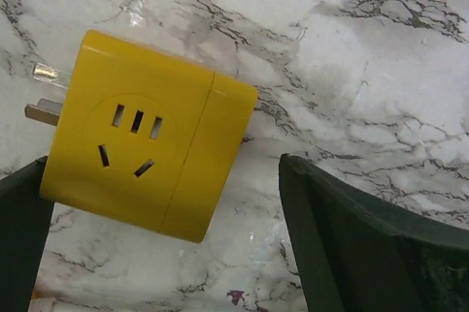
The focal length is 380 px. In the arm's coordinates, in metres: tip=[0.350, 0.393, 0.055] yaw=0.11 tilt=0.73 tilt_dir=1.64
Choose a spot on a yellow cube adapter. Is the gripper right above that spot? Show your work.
Yellow cube adapter: pixel (153, 123)
Where the gripper would land: (170, 166)
Gap right in the picture ≈ -0.005 m
Gap up in the picture ≈ 0.021 m
Picture right, in the arm's axes = (cos(yaw), sin(yaw)) = (cos(0.11), sin(0.11)) = (0.994, 0.110)
Picture up, in the arm's axes = (-sin(yaw), cos(yaw)) = (-0.110, 0.994)
Move = gap right · picture right + gap up · picture up = -0.005 · (0.994, 0.110) + 0.021 · (-0.110, 0.994) = (-0.007, 0.020) m
Target = tip + move = (0.350, 0.393) + (-0.007, 0.020) = (0.343, 0.413) m
Distance to move = √((-0.007)² + 0.020²) = 0.021 m
Lined up (within 0.02 m)? 0.021 ≥ 0.02, so no
